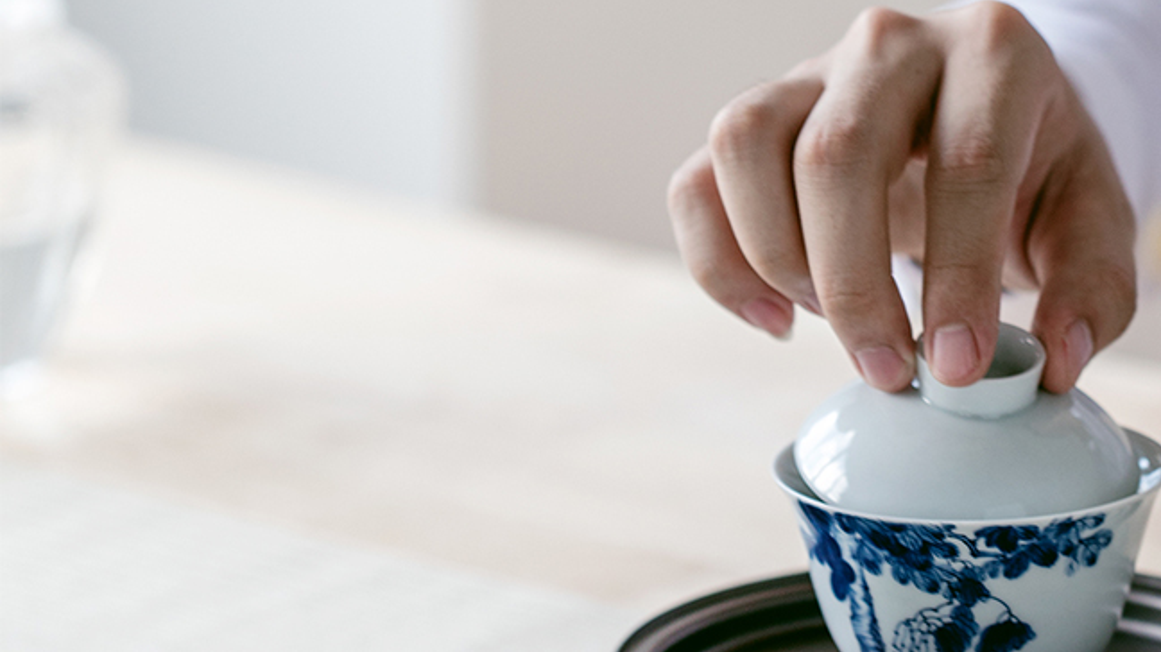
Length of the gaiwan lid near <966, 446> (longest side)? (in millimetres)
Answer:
79 millimetres
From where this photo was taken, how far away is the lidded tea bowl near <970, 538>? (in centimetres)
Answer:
73.2 centimetres
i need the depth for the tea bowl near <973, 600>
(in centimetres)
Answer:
74.4 centimetres
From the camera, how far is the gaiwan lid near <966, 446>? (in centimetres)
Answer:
73.9 centimetres
